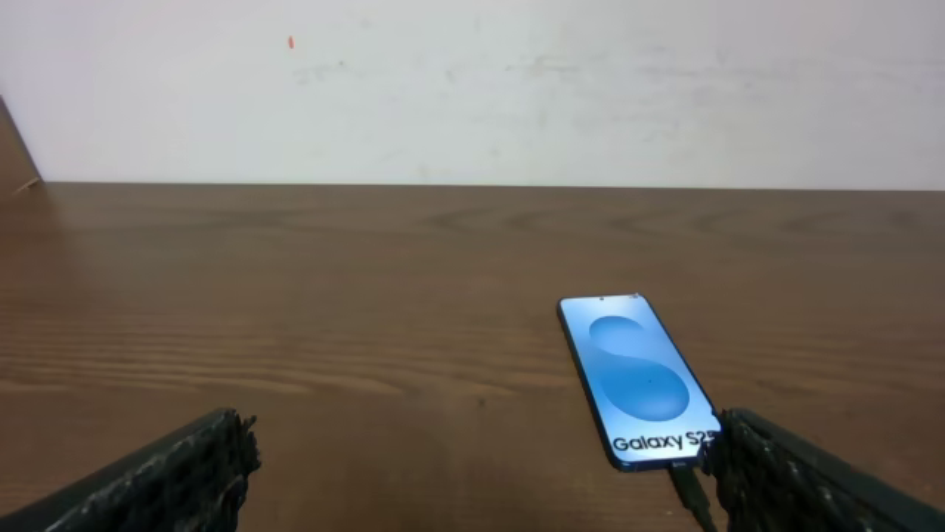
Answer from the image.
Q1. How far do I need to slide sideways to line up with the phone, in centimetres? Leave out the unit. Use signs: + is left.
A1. -11

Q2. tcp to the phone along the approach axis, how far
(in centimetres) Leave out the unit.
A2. 16

